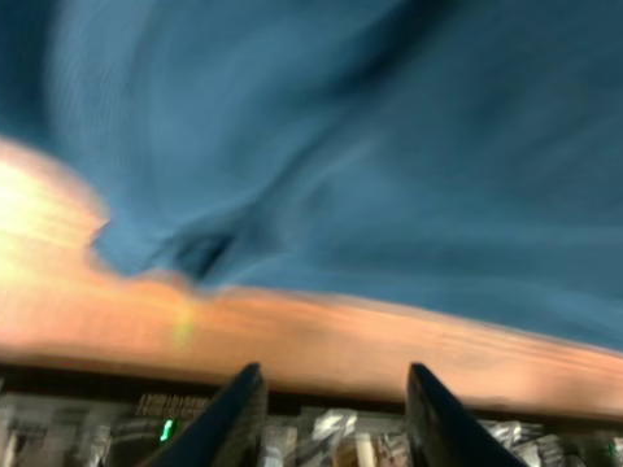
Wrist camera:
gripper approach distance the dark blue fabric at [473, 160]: 9.5 centimetres
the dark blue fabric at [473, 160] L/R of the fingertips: right
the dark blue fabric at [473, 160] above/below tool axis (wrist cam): up: 2.5 centimetres
